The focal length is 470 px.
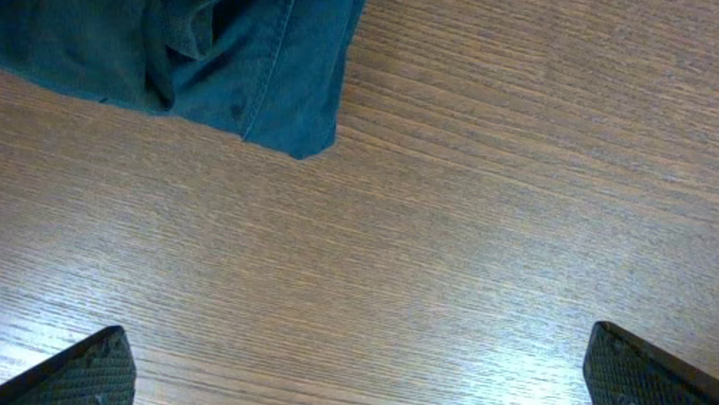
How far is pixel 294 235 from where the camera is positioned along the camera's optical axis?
0.242 metres

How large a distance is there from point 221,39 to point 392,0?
8.3 centimetres

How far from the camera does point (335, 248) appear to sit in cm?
24.4

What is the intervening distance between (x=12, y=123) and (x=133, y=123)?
6.2 cm

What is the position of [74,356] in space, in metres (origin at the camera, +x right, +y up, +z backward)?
(-0.048, -0.026, -0.079)

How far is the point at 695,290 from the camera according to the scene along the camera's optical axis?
0.799ft

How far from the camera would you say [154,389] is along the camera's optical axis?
0.273 metres

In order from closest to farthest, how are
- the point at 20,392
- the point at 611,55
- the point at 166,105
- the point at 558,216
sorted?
the point at 20,392 < the point at 166,105 < the point at 611,55 < the point at 558,216

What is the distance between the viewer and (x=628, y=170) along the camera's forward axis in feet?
0.744

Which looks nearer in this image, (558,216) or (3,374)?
(558,216)

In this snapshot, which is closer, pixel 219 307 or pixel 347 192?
pixel 347 192

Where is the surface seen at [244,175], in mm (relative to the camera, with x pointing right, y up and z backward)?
(-58, 14, -234)

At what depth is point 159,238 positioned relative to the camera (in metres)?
0.246

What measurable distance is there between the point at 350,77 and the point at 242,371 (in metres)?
0.173

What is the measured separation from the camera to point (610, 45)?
0.210 meters

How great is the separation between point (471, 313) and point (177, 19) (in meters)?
0.196

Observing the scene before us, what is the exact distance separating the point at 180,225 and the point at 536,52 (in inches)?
7.67

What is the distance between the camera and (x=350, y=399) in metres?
0.270

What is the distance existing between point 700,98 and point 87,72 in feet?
0.860

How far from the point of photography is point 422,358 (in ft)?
0.855

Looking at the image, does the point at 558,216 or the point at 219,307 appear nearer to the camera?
the point at 558,216

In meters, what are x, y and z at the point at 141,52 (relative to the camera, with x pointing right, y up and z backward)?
(-0.072, 0.050, -0.154)

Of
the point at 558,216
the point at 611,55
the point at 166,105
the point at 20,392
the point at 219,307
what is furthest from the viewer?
the point at 219,307
